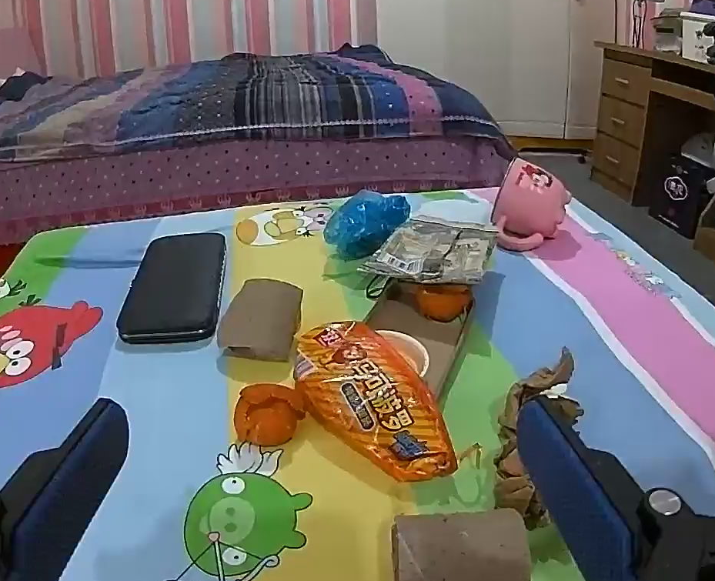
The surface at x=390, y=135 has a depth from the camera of 1.15 metres.
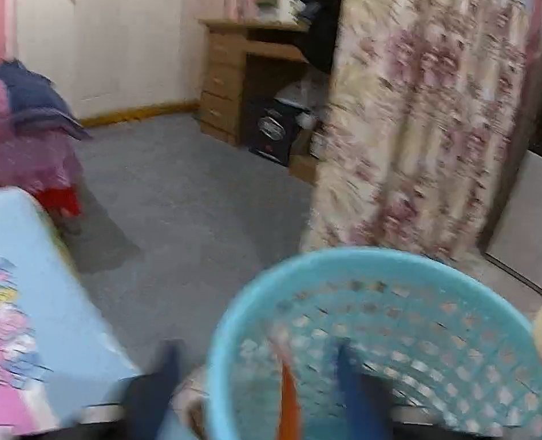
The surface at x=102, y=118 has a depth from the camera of 2.20 metres.
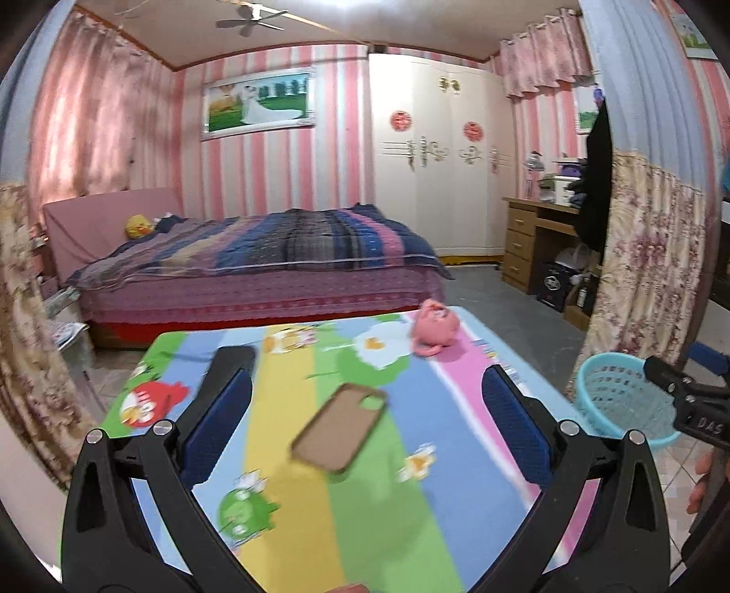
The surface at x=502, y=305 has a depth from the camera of 1.83 metres.
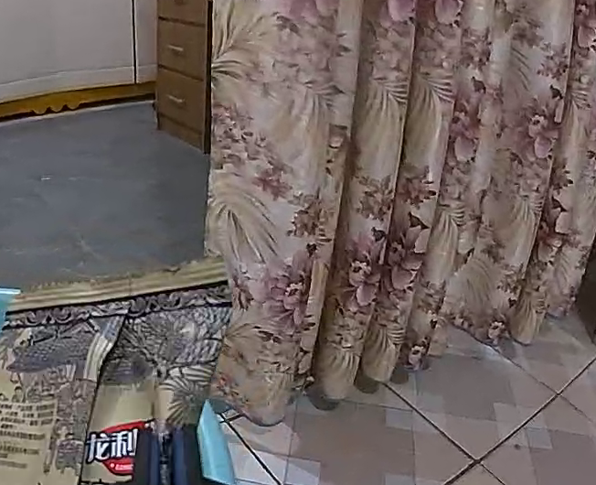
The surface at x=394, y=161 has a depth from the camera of 0.71 metres.
